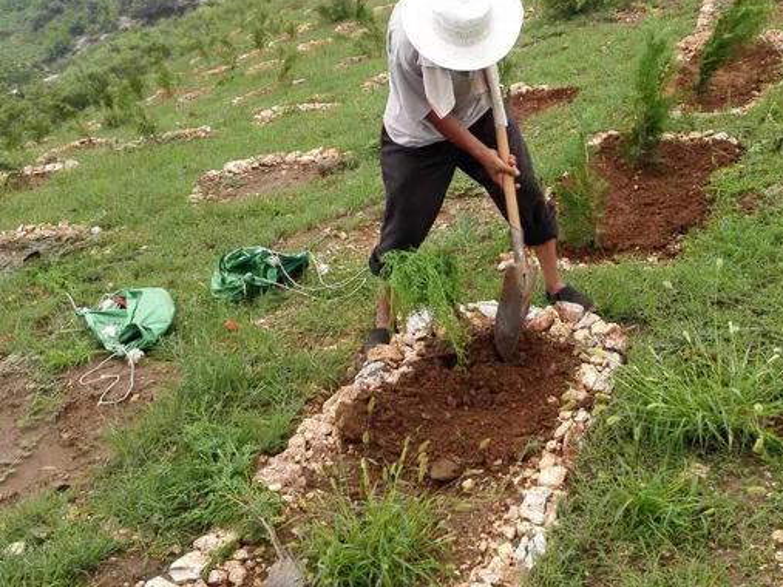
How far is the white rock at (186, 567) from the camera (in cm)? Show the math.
Endpoints: (172, 580), (208, 557)
Real size: about 16.6 cm
Size in pixels = sqrt((208 - 172)^2 + (580 - 557)^2) = 43 px
Focal length: about 800 px
Distance = focal length * real size / size in pixels = 800 * 16.6 / 43 = 308.8 cm
